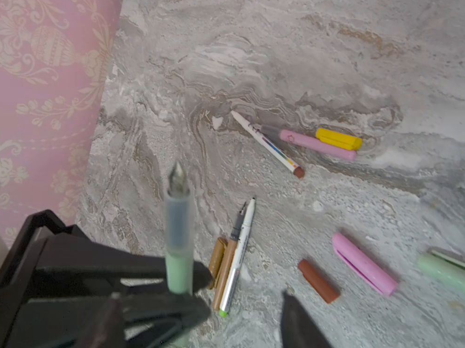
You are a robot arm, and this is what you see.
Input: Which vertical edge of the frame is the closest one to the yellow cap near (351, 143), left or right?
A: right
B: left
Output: A
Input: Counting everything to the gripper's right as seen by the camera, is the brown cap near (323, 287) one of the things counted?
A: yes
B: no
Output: A
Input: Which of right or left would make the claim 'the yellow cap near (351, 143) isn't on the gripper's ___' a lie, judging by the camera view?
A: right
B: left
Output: A
